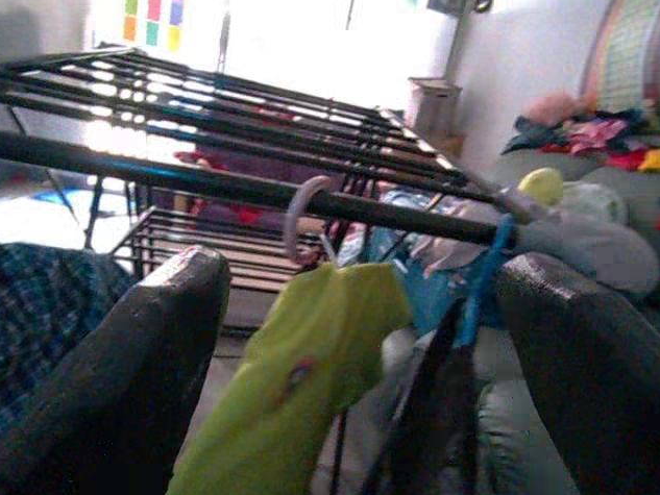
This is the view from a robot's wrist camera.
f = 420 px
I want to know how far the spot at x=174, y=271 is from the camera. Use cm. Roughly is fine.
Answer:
8 cm
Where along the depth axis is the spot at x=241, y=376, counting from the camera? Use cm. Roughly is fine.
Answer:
24 cm
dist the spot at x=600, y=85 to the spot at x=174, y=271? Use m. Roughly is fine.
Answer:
1.44 m
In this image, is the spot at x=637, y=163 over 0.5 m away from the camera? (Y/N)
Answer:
Y
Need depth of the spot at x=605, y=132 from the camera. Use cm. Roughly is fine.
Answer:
110 cm
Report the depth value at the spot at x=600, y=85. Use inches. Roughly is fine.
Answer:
47 in
